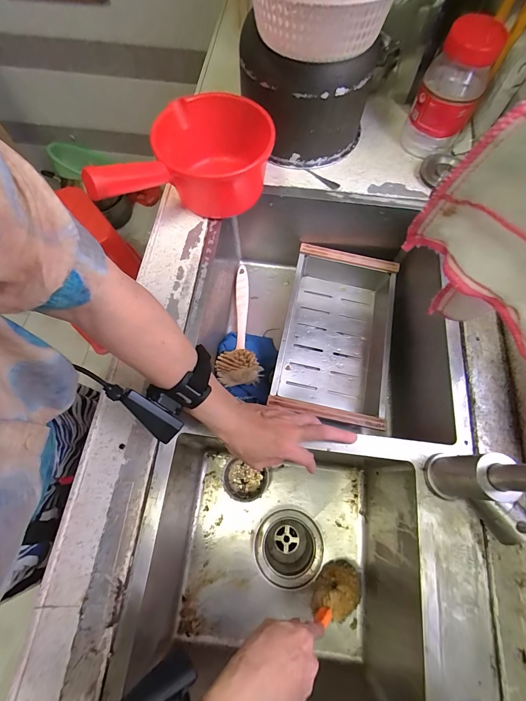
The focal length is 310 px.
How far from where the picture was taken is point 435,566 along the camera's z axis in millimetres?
357

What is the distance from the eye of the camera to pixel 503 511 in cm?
32.3

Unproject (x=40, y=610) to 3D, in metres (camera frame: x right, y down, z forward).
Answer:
(-0.238, 0.278, 0.336)

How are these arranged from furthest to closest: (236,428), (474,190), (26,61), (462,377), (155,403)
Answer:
(26,61), (462,377), (236,428), (155,403), (474,190)

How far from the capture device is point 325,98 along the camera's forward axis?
0.47 meters

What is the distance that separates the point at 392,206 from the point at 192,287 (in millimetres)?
370

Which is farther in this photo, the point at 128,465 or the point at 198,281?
the point at 198,281

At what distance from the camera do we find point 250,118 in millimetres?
457

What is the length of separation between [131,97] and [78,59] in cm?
19.0

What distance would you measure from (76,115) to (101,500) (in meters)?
1.61

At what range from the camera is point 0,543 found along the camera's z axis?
225 mm

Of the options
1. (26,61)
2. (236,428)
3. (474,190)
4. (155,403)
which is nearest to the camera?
(474,190)

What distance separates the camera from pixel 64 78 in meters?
1.19

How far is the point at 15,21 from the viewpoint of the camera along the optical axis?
0.94 m

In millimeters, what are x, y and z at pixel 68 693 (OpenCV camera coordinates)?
(-194, 342, 313)

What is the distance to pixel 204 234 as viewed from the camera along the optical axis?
513 millimetres

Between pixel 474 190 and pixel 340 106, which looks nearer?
pixel 474 190

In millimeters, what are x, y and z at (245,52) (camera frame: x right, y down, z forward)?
(-26, -436, 460)

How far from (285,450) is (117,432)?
21.4cm

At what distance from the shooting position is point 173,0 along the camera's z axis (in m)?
0.80

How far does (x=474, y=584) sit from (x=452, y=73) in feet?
2.26

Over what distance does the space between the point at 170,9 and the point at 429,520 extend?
1261 mm

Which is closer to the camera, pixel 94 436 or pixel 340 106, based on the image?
pixel 94 436
